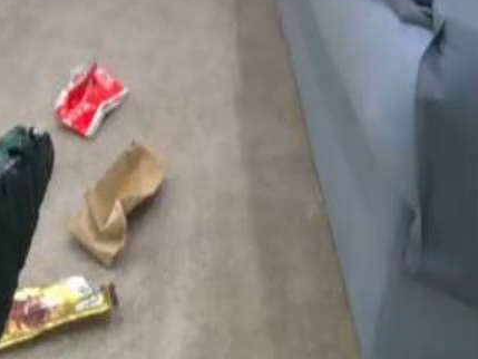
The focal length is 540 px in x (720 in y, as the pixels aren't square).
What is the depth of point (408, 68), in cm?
46.2
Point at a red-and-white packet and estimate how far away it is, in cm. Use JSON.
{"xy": [88, 97], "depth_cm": 97.6}
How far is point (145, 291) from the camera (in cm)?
67.5
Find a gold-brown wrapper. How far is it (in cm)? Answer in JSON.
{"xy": [55, 307], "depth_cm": 62.8}
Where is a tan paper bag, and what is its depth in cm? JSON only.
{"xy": [118, 201], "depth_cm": 70.4}
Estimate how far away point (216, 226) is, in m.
0.785
